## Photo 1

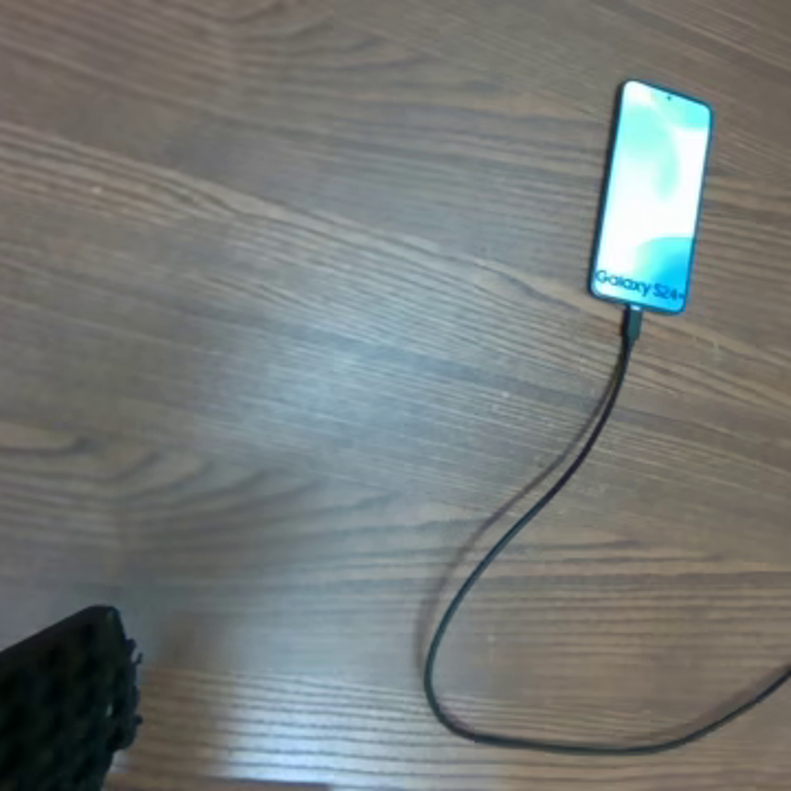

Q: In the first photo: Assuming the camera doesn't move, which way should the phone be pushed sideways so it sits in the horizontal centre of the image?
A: Left
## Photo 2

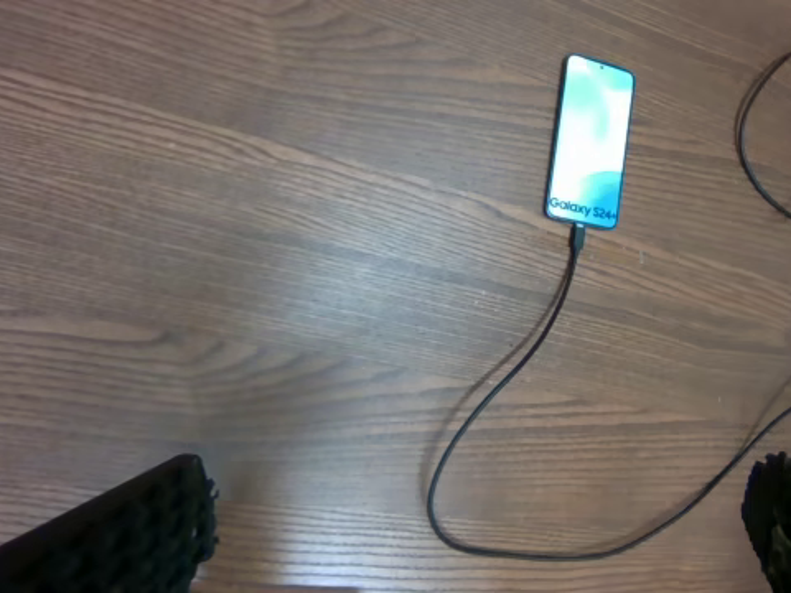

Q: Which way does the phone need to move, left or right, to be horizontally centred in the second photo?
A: Left
